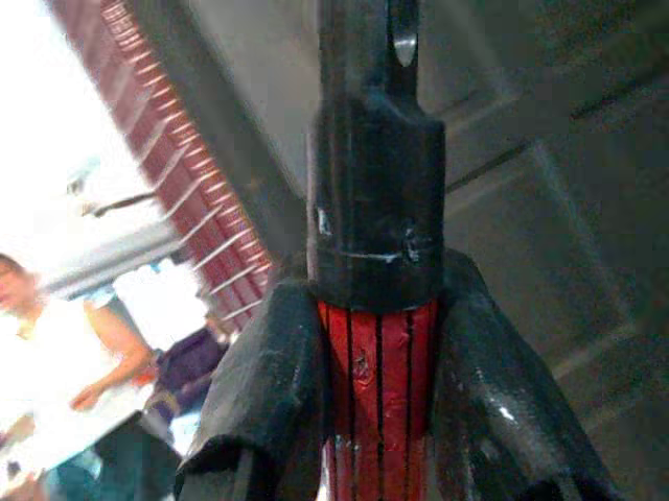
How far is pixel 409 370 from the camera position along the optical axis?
70 mm

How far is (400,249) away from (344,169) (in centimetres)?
1.5

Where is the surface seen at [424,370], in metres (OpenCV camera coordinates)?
(0.015, 0.021, 0.071)

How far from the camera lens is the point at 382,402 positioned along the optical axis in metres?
0.073

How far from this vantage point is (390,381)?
71 mm

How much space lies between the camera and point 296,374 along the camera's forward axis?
6.0cm

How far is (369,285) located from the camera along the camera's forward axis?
0.066m

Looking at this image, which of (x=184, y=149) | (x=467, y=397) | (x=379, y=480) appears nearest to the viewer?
(x=467, y=397)

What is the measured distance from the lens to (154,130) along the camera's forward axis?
0.692 m

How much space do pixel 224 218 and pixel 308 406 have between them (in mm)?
630

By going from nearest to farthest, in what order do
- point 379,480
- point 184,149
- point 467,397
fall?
point 467,397 → point 379,480 → point 184,149

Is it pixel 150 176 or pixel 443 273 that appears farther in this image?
pixel 150 176

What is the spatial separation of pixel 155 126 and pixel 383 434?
2.353 feet

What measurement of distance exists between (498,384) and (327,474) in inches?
1.69

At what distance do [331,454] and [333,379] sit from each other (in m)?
0.019

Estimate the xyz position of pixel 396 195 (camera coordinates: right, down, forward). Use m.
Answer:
(0.009, -0.008, 0.062)

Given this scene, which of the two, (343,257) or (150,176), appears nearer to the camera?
(343,257)

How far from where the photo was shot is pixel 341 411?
76 mm

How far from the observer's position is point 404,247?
0.212 ft

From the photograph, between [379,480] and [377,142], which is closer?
[377,142]

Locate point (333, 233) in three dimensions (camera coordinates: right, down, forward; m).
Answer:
(0.000, -0.002, 0.065)

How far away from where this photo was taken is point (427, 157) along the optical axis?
6.3 centimetres
